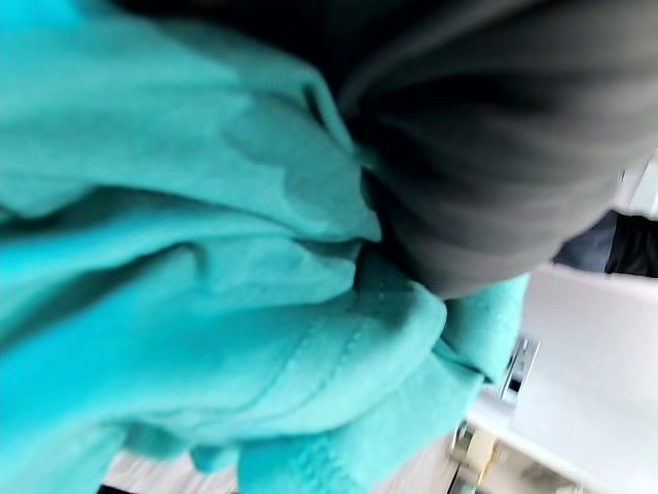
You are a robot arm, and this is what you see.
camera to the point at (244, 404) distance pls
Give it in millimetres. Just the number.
69
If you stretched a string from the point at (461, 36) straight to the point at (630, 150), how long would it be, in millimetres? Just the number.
47
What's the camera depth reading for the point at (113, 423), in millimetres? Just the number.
71
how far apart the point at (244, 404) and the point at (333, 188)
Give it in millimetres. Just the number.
54
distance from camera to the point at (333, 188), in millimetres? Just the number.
77
